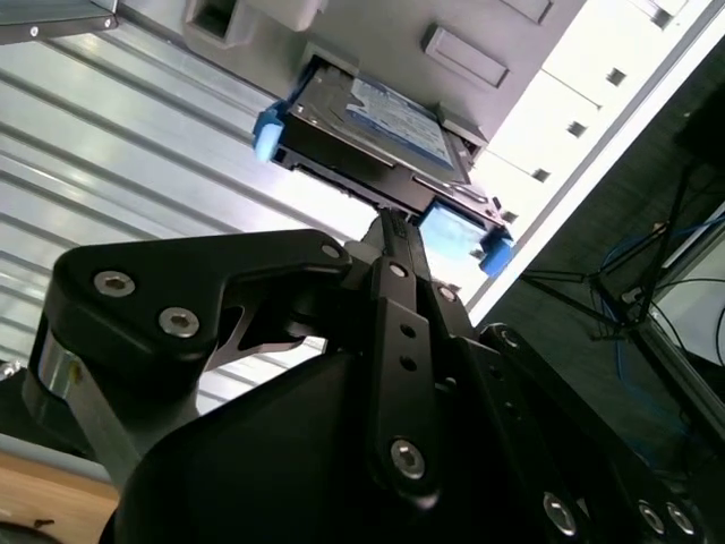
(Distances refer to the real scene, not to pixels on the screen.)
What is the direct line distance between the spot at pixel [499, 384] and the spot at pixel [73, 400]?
0.079m.
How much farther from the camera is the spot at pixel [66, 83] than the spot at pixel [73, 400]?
0.234m.
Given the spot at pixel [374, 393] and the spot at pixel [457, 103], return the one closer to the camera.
The spot at pixel [374, 393].
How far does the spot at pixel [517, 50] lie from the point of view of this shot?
0.285m.
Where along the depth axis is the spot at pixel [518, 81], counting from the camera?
0.296m.
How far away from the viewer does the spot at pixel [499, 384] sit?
0.089m.
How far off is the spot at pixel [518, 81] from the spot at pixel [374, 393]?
0.285m.
